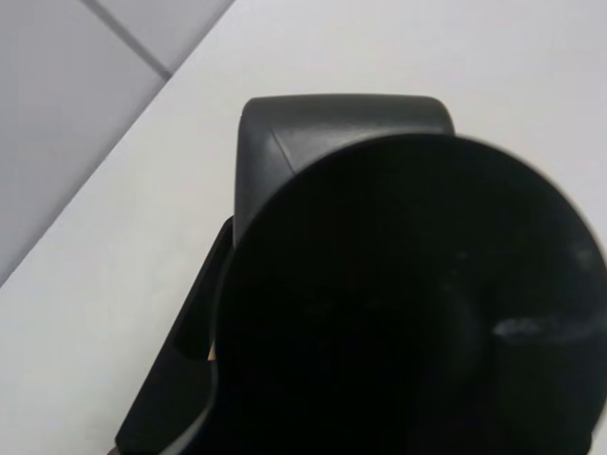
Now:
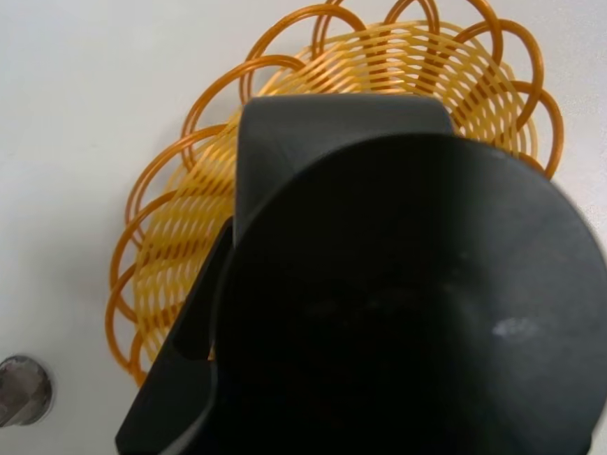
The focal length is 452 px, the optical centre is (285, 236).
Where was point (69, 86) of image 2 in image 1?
[174, 247]
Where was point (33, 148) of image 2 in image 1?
[150, 289]
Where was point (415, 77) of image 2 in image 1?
hidden
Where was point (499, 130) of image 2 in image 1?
hidden
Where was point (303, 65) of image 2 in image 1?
hidden
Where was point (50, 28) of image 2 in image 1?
[163, 212]
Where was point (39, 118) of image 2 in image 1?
[155, 269]
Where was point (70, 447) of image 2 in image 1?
out of view
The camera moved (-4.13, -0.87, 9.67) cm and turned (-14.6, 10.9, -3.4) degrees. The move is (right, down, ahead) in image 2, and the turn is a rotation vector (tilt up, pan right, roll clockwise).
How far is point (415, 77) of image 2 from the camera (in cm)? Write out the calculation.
Same point in image 1: hidden, so can't triangulate
Depth: about 17.8 cm
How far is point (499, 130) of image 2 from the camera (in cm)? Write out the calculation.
Same point in image 1: hidden, so can't triangulate
Depth: about 16.2 cm
